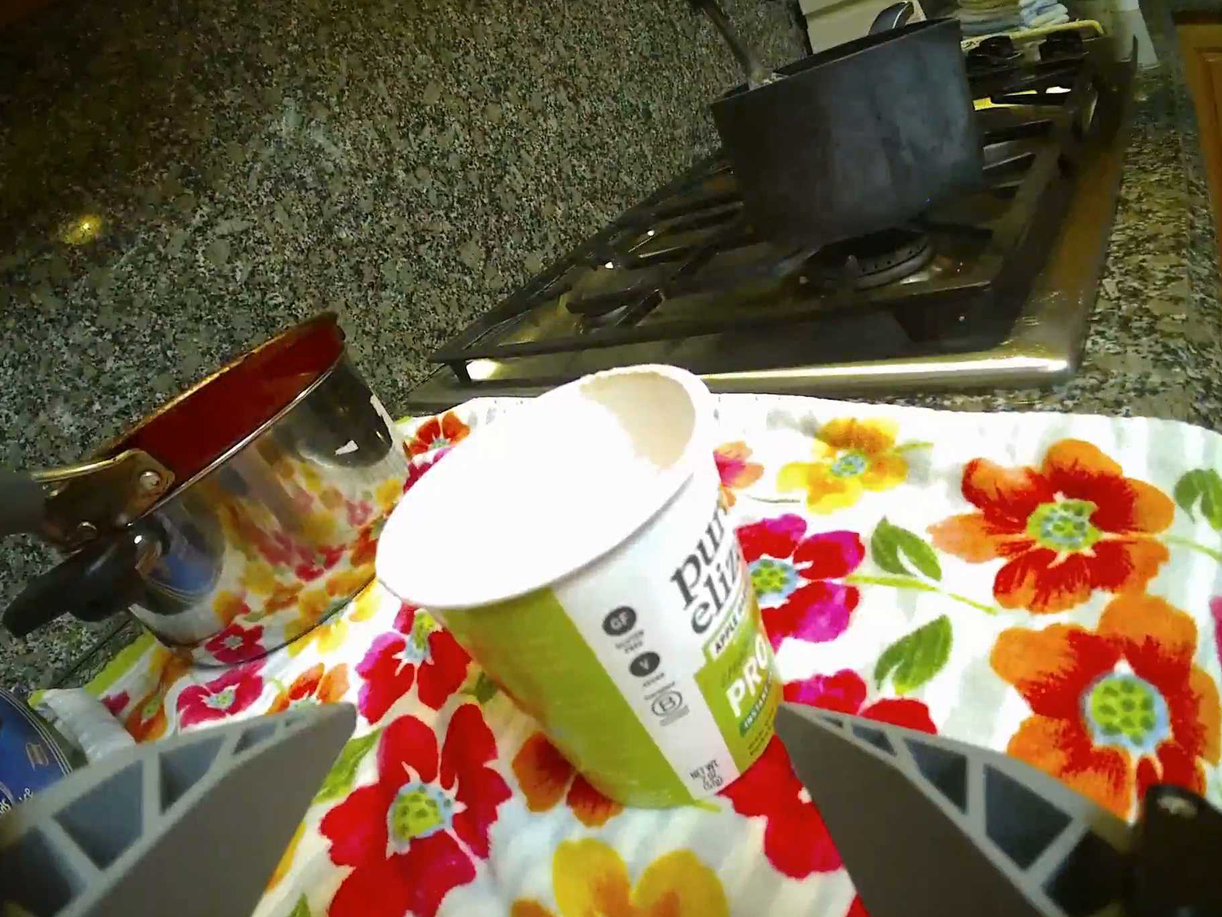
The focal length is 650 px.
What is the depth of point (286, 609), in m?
0.33
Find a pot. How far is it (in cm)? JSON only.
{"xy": [852, 138], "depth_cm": 29.8}
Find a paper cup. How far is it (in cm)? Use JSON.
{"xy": [570, 557], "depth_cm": 11.9}
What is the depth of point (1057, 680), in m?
0.15
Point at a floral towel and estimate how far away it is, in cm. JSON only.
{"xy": [913, 612], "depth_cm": 18.4}
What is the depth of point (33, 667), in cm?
46.9
